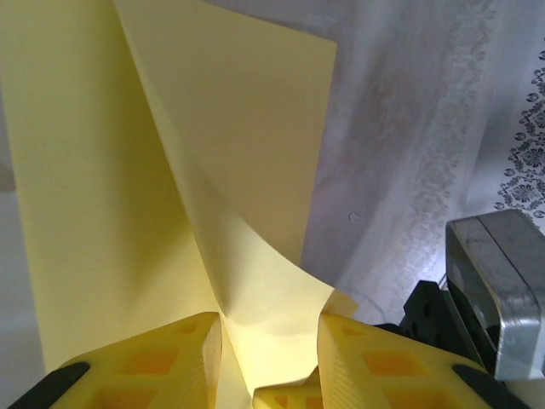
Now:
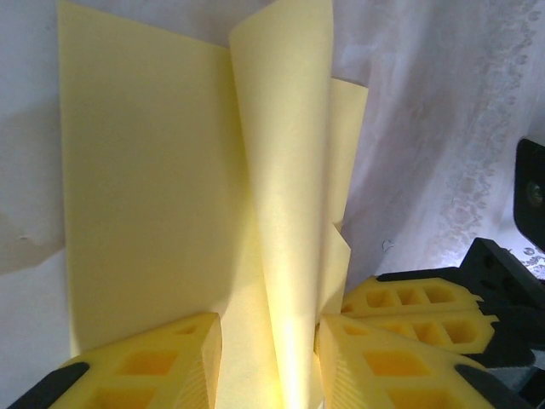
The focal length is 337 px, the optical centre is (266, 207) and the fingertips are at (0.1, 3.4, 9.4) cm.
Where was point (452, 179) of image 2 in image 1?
[417, 165]
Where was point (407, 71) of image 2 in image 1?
[369, 48]
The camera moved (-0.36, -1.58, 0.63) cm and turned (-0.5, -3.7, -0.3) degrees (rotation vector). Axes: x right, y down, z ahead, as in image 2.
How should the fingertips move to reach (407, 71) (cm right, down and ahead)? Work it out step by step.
Match in image 1: (369, 48)
Lens distortion: small
With the camera's turn undone = (369, 48) rotated by (0.5, 3.7, 0.3) degrees = (395, 41)
Shift in y = 41 - 71 = -30 px
Pixels from centre = 41 - 207 = -166 px
Depth = (focal length * move down - pixels from centre * move ahead) / shift = (337 * (-1.58) - (-166) * 0.63) / (-30) = (-532.46 - (-104.58)) / (-30) = -427.88 / (-30) = 14.3 cm
Right of the camera = (x - centre x) * depth / focal length = (407 - 266) * 14.3 / 337 = 6.0 cm
Down from the camera = (y - centre y) * depth / focal length = (71 - 207) * 14.3 / 337 = -5.8 cm
Offset = (right, down, depth) - fingertips = (6.0, -5.8, 14.3) - (0.1, 3.4, 9.4) = (5.9, -9.2, 4.9) cm
Would the fingertips close on that exact spot? no
